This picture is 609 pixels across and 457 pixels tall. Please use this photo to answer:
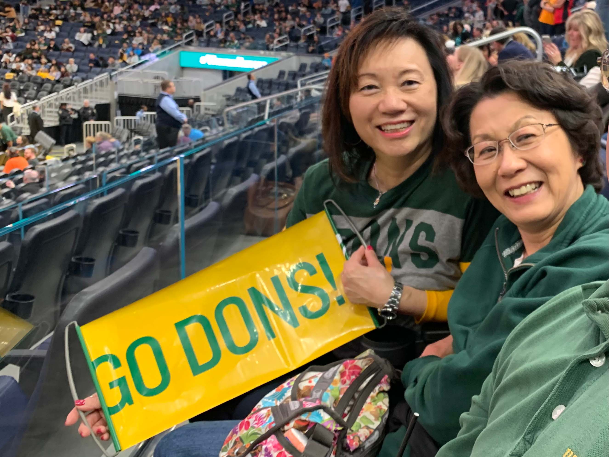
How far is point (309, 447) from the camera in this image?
119cm

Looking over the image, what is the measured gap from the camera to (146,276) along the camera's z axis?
87.7 inches

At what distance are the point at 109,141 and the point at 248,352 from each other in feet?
22.6

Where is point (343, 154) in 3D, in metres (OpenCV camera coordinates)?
(0.10, -0.19, 1.64)

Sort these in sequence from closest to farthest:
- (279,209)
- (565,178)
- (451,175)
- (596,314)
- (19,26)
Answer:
(596,314), (565,178), (451,175), (279,209), (19,26)

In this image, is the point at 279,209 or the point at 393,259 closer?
the point at 393,259

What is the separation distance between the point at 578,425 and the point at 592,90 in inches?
78.7

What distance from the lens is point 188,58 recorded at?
19.7 meters

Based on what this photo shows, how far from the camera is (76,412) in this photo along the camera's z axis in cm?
150

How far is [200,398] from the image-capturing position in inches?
60.9

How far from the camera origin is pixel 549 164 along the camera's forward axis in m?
1.14

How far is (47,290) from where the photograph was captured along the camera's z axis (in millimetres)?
2098

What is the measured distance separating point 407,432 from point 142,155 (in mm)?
5773

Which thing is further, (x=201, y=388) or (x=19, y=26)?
(x=19, y=26)

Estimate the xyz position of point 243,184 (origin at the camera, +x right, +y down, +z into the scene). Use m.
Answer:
(-0.35, -0.25, 3.60)

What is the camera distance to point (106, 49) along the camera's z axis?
19047 millimetres

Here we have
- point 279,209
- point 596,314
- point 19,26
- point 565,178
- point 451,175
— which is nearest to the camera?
point 596,314

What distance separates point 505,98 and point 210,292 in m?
0.85

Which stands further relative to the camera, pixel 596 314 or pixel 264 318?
pixel 264 318

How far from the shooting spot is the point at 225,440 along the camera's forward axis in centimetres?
138

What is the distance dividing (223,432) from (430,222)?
688 mm

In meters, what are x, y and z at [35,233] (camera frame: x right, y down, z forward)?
(-0.90, 0.02, 2.10)

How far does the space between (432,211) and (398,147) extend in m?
0.17
